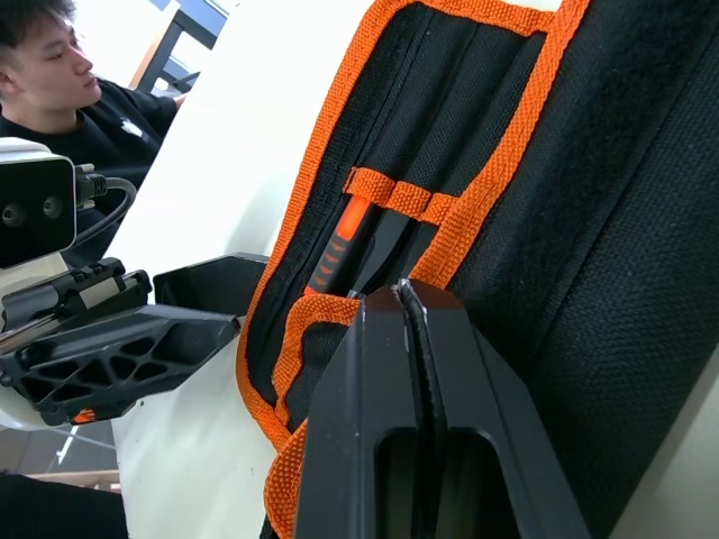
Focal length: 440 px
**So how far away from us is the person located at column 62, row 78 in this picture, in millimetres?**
825 mm

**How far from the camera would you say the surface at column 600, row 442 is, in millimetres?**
79 mm

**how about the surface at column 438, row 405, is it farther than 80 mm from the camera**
nope

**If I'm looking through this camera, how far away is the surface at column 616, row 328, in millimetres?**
81 mm

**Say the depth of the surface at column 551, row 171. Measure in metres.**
0.095 m

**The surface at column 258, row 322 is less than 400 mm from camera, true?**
yep

